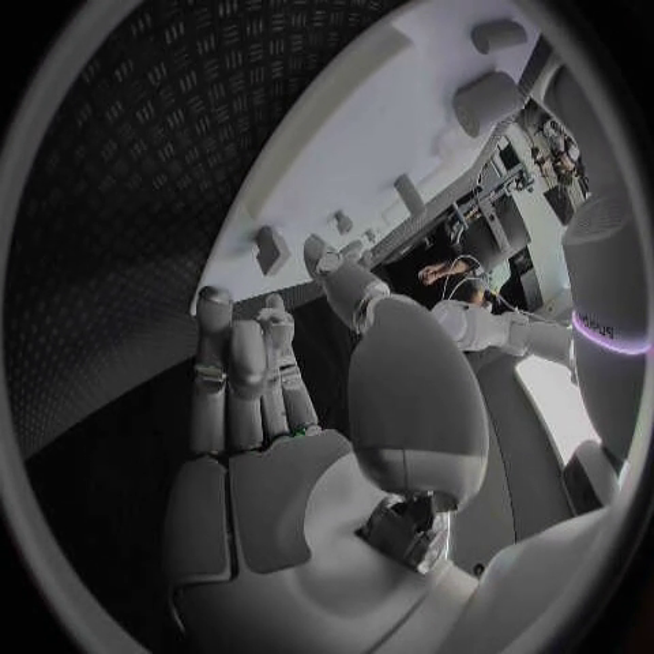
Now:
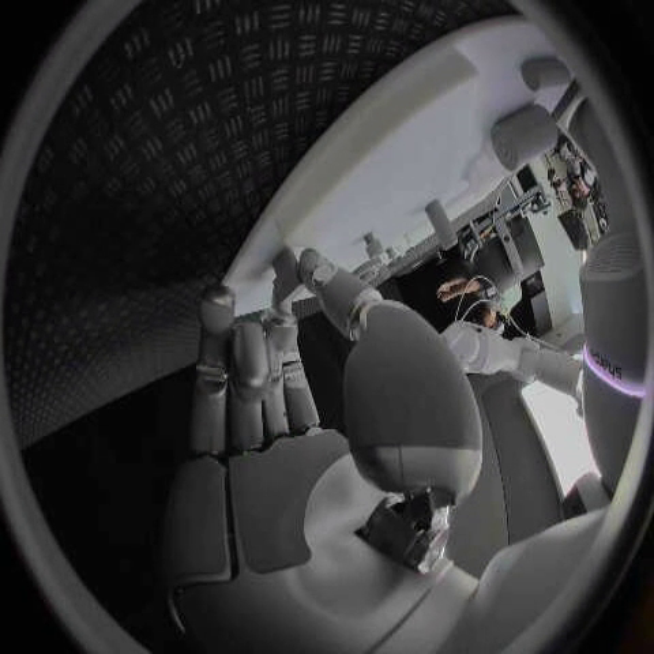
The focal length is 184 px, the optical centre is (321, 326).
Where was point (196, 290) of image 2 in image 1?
[181, 278]
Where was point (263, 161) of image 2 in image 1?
[230, 152]
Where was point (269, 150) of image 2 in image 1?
[234, 142]
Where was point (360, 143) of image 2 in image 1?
[311, 125]
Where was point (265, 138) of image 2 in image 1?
[229, 132]
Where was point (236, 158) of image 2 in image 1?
[207, 152]
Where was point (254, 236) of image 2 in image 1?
[228, 220]
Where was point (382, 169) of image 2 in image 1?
[336, 146]
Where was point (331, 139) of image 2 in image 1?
[287, 126]
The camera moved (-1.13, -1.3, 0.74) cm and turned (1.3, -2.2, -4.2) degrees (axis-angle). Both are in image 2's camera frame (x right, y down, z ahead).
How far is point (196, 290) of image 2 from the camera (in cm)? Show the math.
In image 1: (181, 278)
Lens distortion: too large to triangulate
Depth ≈ 10.5 cm
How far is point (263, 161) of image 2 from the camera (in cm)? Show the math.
In image 1: (230, 152)
Lens distortion: too large to triangulate
Depth ≈ 5.9 cm
